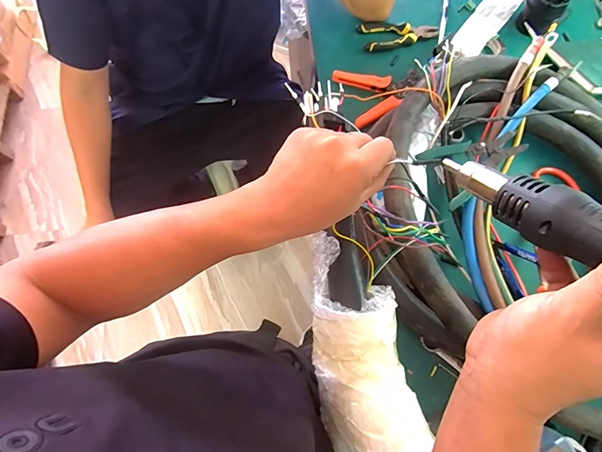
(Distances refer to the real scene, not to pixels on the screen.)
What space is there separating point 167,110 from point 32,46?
1.62 metres

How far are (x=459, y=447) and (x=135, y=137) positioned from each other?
0.92 meters

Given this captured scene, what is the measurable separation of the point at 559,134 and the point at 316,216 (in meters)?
0.59

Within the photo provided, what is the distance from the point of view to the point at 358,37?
741mm

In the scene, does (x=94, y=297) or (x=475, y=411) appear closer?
(x=475, y=411)

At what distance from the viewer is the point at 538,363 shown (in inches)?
7.46

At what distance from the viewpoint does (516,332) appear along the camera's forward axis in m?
0.20

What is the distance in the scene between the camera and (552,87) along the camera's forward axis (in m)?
0.61

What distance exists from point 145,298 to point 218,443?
13.2 cm

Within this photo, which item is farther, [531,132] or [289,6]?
[289,6]

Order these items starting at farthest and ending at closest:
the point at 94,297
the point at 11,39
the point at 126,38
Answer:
the point at 11,39
the point at 126,38
the point at 94,297

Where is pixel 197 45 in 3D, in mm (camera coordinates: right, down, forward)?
(-226, -396, 762)

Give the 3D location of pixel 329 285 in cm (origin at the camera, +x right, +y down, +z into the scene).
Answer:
(3.0, 6.4, 37.7)

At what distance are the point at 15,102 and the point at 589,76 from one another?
87.88 inches

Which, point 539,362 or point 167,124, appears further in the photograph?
point 167,124

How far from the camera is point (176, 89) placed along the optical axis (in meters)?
0.85

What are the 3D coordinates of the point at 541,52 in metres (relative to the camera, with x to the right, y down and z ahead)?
(0.427, -0.308, 0.620)

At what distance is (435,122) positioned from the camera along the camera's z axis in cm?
59.4

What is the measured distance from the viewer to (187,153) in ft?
3.20

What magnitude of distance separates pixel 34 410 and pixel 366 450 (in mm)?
255

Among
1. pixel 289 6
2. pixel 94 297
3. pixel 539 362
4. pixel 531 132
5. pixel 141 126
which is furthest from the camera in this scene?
pixel 289 6

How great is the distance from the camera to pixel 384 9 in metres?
0.71
